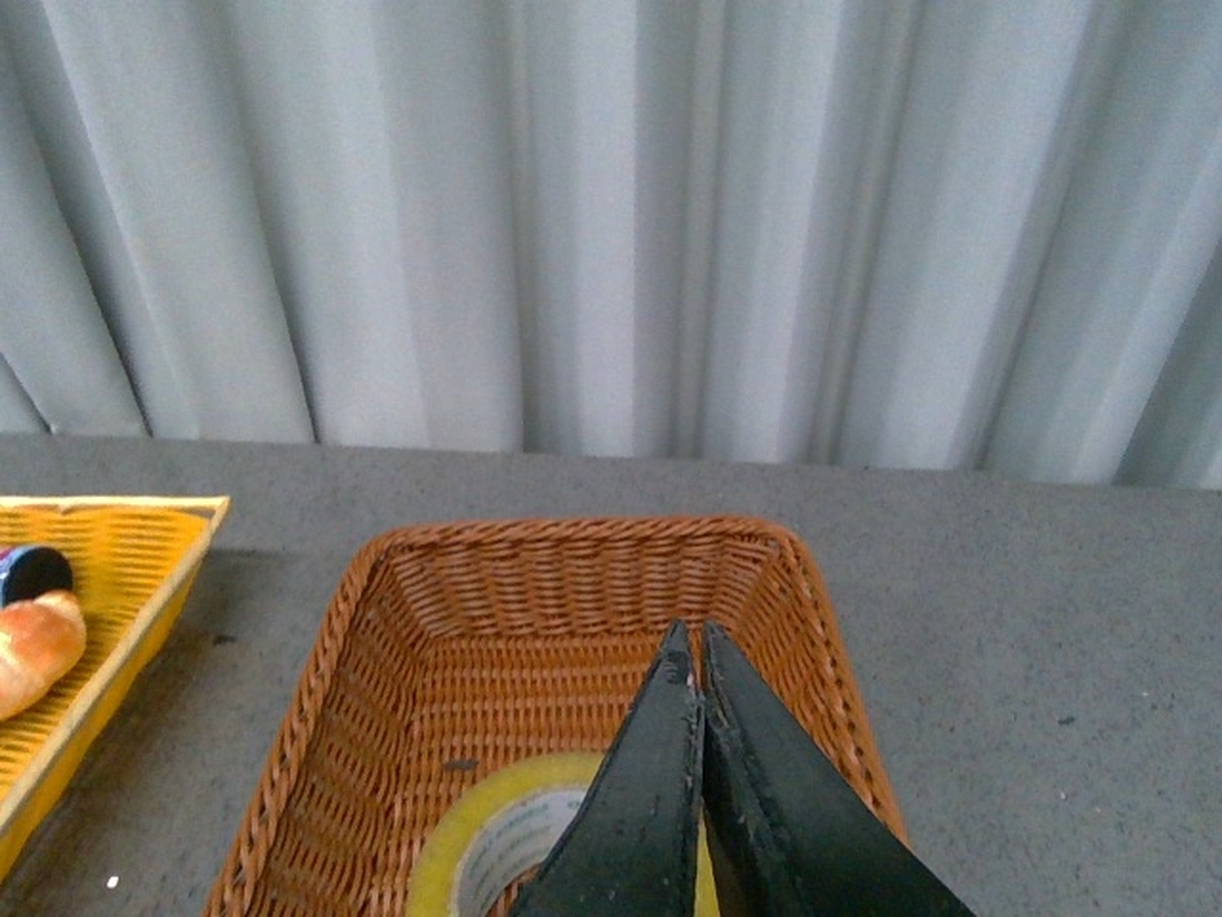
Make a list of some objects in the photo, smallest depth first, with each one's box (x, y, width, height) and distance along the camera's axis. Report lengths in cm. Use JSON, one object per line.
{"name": "yellow tape roll", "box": [405, 753, 313, 164], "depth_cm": 28.5}
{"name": "brown basket", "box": [204, 518, 701, 399], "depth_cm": 41.2}
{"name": "yellow basket", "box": [0, 497, 229, 382], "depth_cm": 45.0}
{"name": "gray curtain", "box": [0, 0, 1222, 487], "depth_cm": 52.0}

